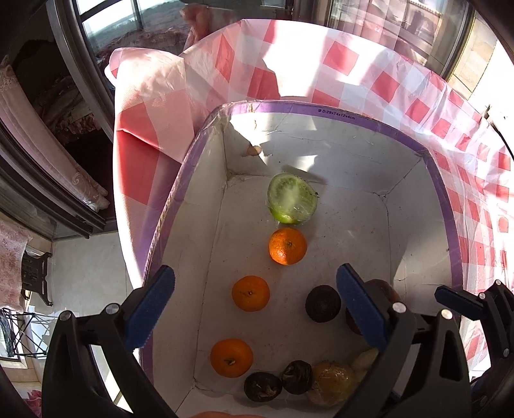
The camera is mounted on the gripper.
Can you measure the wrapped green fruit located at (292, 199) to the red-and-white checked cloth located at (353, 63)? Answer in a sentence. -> From the wrapped green fruit located at (292, 199) to the red-and-white checked cloth located at (353, 63) it is 29.5 centimetres.
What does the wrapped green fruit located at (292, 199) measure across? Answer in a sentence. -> The real-world width of the wrapped green fruit located at (292, 199) is close to 6.0 centimetres.
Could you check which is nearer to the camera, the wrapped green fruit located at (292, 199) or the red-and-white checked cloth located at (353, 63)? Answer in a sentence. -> Between the wrapped green fruit located at (292, 199) and the red-and-white checked cloth located at (353, 63), the lens is nearest to the wrapped green fruit.
